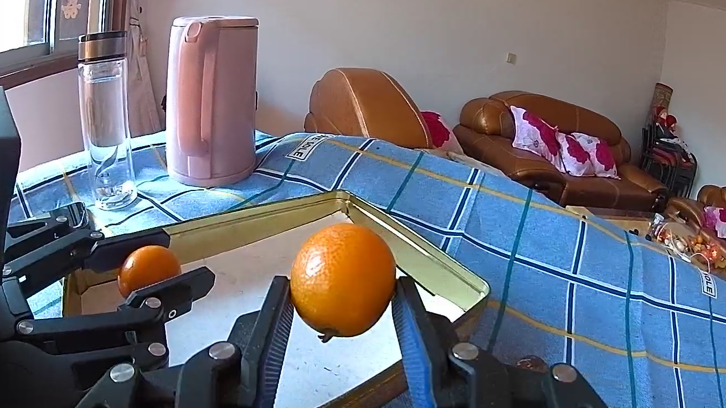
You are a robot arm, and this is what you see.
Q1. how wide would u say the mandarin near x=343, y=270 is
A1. 1.5in

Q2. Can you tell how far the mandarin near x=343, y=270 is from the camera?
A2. 4.1in

